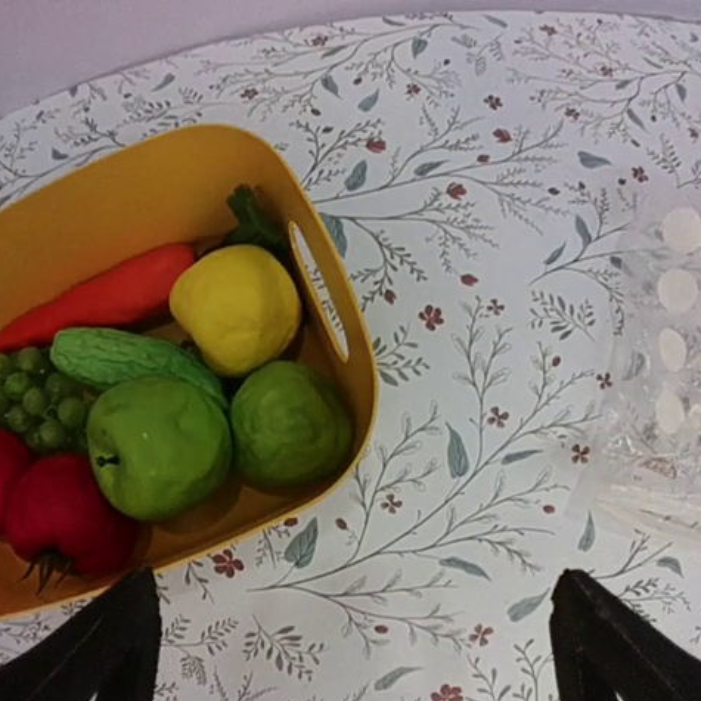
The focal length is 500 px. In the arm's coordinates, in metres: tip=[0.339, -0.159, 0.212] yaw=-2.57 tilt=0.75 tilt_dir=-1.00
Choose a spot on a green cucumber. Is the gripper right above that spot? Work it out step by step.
Green cucumber: pixel (101, 357)
Going straight down, the gripper lands at: (357, 536)
Error right in the picture ~ -0.154 m
Error up in the picture ~ 0.100 m
Picture right, in the arm's axes = (cos(yaw), sin(yaw)) = (cos(-2.57), sin(-2.57)) = (-0.841, -0.541)
Picture up, in the arm's axes = (-sin(yaw), cos(yaw)) = (0.541, -0.841)
Move = error right * picture right + error up * picture up = -0.154 * (-0.841, -0.541) + 0.100 * (0.541, -0.841) = (0.184, -0.001) m
Target = tip + move = (0.339, -0.159) + (0.184, -0.001) = (0.523, -0.160) m
Length of the move = sqrt(0.184**2 + (-0.001)**2) = 0.184 m
Lined up (within 0.02 m)? 0.184 >= 0.02, so no
